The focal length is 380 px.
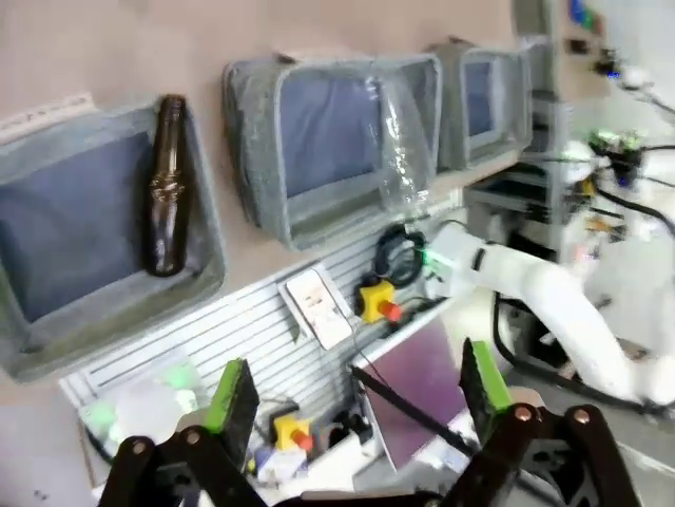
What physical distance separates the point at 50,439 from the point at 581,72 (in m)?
2.556

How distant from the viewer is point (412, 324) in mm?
989

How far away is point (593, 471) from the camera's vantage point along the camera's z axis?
66 mm

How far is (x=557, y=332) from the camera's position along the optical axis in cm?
71.5

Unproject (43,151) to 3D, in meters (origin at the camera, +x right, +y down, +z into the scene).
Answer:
(-0.299, -0.109, 0.296)

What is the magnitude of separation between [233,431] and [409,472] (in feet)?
3.992

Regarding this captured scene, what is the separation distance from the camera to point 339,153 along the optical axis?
549mm

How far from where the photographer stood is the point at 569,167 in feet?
5.325

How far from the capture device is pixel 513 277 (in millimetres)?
816

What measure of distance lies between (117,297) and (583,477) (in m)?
0.463

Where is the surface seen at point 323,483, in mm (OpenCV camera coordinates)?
(-37, 568, 860)

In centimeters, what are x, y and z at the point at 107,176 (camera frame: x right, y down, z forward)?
(-24.9, -8.9, 35.6)

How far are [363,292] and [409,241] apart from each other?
0.590 ft

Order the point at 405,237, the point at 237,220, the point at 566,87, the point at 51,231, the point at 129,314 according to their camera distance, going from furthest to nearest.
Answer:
the point at 566,87
the point at 405,237
the point at 237,220
the point at 129,314
the point at 51,231

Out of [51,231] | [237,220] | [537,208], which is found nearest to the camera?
[51,231]

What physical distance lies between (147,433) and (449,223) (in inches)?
34.45

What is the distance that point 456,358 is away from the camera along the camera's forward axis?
1093mm

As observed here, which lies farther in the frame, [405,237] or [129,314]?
[405,237]

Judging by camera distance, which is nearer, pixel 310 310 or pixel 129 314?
pixel 129 314

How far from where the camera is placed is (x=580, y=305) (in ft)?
2.277

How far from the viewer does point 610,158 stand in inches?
28.75

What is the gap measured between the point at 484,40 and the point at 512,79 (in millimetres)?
108

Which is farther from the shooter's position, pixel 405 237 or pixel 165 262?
pixel 405 237
